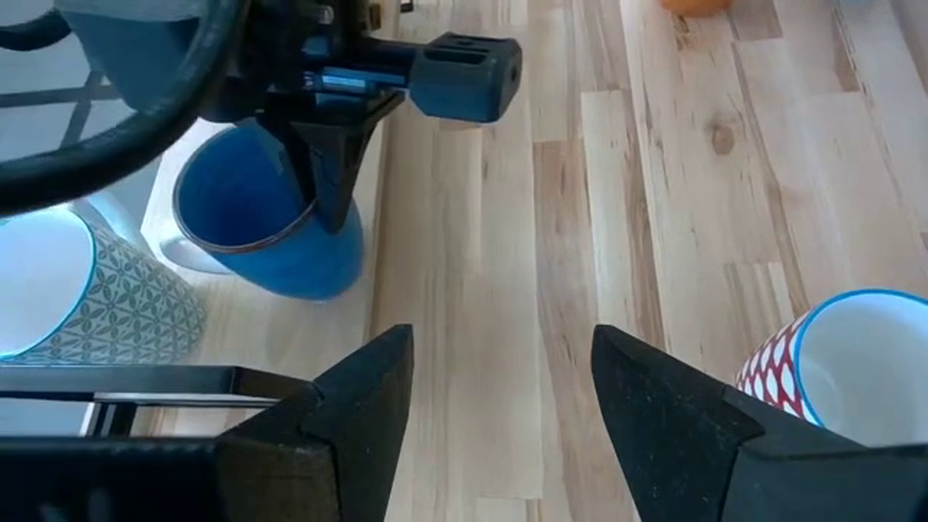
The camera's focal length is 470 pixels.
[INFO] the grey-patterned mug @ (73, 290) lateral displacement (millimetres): left 227
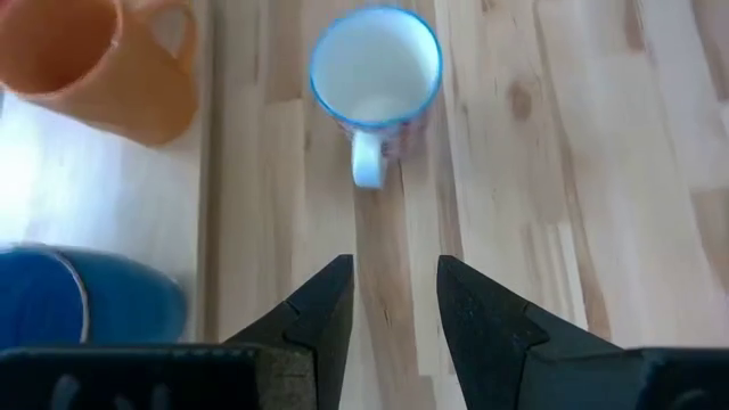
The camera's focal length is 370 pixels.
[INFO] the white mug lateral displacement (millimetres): left 4
